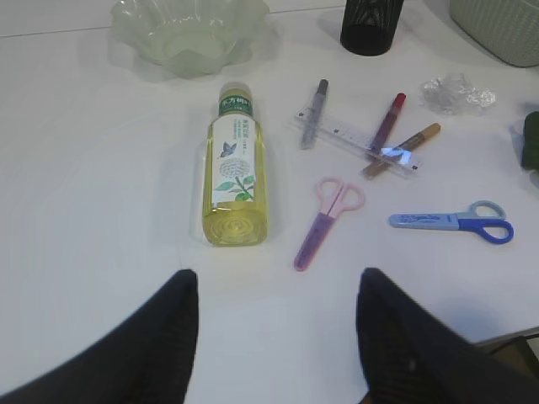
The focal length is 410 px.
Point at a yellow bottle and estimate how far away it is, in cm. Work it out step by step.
Pixel: (234, 220)
Edges: (205, 164), (264, 164)
Size in the image = 264 − 205 = 59 px
True size ≈ 5.7 cm
Depth = focal length × true size / size in the image = 410 × 5.7 / 59 = 39.6 cm
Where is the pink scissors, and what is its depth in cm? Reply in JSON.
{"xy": [333, 205], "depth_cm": 44.1}
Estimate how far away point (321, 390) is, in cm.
32.9
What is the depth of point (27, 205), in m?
0.438
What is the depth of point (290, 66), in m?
0.605
